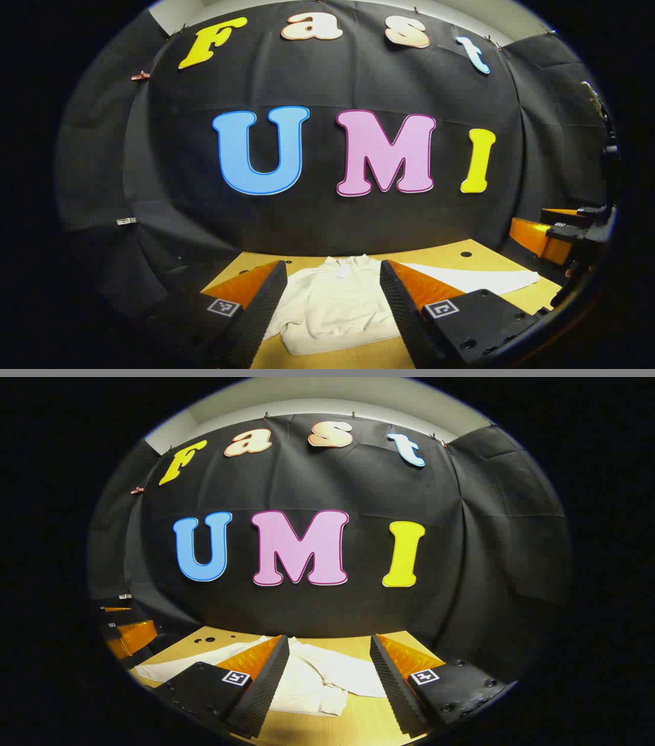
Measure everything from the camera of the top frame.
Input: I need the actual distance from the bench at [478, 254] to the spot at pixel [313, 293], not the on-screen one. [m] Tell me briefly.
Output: Roughly 0.666 metres.
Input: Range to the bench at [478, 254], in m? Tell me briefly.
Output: 0.542 metres from the camera.
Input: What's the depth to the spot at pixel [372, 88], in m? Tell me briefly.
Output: Depth: 0.557 metres.
